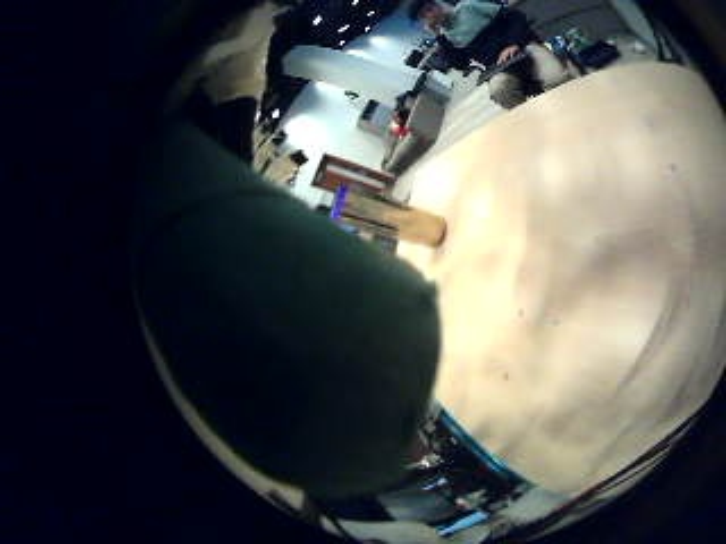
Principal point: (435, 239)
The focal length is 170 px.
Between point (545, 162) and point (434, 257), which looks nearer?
point (545, 162)

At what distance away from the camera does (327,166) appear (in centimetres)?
318.2

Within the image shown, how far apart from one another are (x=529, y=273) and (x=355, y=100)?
4925 millimetres

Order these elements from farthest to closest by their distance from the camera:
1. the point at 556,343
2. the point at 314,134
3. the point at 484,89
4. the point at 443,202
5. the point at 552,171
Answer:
1. the point at 314,134
2. the point at 484,89
3. the point at 443,202
4. the point at 552,171
5. the point at 556,343

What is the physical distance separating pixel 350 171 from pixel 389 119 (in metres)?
1.472

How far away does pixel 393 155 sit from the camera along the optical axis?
3357 millimetres

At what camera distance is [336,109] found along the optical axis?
3.059 meters

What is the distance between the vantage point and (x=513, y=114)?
1.154 feet

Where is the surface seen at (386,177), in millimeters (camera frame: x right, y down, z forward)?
(-1158, -1459, 3821)

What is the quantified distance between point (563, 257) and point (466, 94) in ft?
10.948

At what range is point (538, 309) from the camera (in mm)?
219

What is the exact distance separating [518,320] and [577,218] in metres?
0.181

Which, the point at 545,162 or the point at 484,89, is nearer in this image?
the point at 545,162

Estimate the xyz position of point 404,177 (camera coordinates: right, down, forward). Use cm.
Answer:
(-68.9, -138.1, 366.3)

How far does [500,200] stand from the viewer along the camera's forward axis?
341 millimetres

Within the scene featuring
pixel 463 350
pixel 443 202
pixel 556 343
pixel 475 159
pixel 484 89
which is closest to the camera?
pixel 556 343

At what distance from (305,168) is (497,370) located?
4.271 meters

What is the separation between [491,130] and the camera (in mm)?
416

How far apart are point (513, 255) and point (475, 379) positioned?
0.252 m

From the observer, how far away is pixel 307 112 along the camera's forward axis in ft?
8.875

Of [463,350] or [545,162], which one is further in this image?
[463,350]

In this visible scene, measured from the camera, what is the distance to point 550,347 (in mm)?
184

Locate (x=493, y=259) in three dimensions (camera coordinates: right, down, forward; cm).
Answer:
(11.2, 3.9, 32.0)
